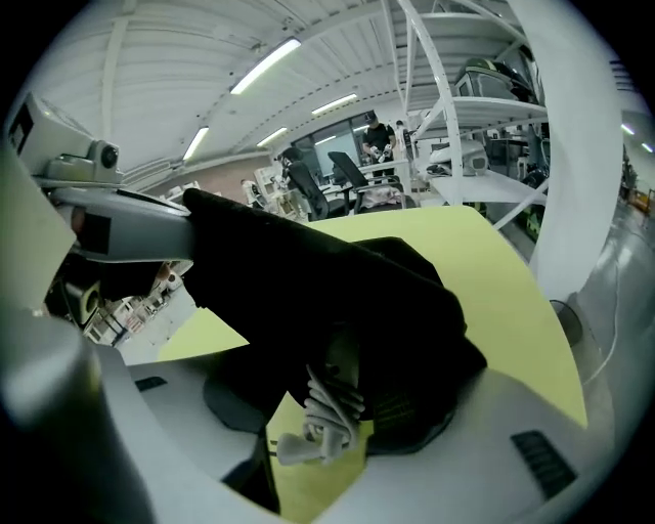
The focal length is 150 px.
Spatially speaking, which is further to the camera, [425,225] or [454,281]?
[425,225]

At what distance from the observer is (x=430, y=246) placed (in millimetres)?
256

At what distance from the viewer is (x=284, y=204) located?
3279 millimetres

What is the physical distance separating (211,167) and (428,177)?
5.327 metres

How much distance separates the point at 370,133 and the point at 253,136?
3825 millimetres

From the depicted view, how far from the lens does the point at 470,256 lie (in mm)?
200

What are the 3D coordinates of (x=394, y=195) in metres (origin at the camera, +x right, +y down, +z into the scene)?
(0.540, -0.564, 1.176)

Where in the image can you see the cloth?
(307, 276)

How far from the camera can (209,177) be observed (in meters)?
3.433

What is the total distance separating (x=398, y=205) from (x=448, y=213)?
36.58 inches

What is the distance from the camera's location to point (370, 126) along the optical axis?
1.926 metres

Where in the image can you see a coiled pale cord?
[319,407]

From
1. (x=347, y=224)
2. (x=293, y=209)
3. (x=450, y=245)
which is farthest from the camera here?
(x=293, y=209)

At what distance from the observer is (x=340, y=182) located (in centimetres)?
506.5

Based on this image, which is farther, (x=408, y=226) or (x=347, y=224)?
(x=347, y=224)

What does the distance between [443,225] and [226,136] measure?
5233mm

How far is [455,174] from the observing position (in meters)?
0.464

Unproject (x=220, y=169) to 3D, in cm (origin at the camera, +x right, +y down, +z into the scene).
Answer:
(-327.1, -283.5, 366.8)

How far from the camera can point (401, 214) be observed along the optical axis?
400mm
